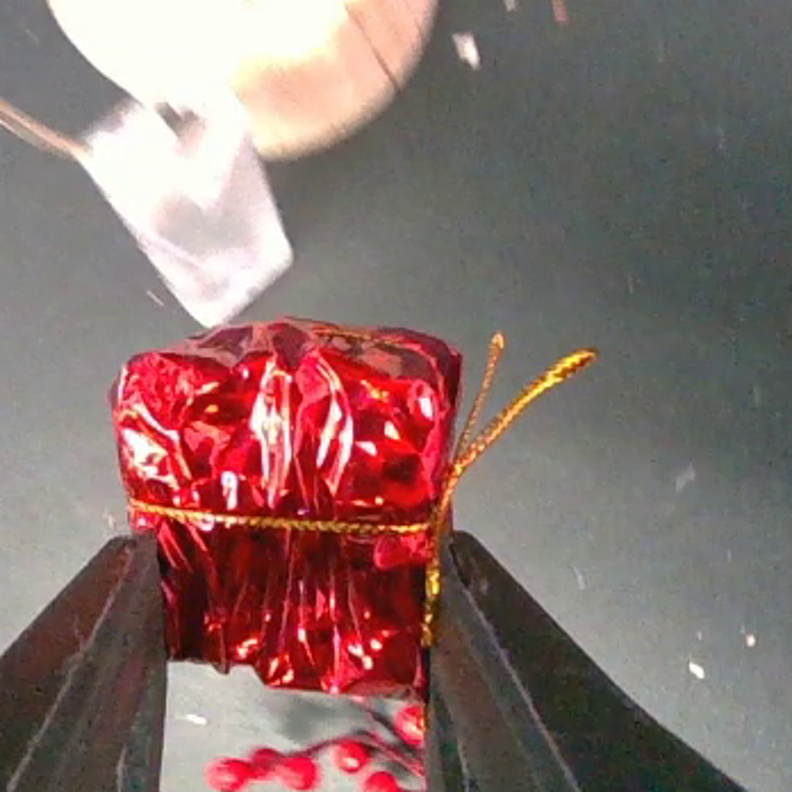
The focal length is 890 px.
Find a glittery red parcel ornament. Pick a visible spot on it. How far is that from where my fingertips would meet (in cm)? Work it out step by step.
Where the fingertips would meet: at (292, 579), depth ~ 9.6 cm
Glittery red parcel ornament: at (292, 419), depth ~ 9.3 cm
Forward = object depth - fingertip depth = 9.3 - 9.6 = -0.3 cm
Right of the fingertips ~ 0.0 cm
Down from the fingertips ~ -1.8 cm
Distance = sqrt(forward**2 + right**2 + down**2) = sqrt((-0.3)**2 + 0.0**2 + (-1.8)**2) = 1.8 cm
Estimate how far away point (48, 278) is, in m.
0.28
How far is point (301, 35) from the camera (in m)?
0.20
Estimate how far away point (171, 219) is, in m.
0.20
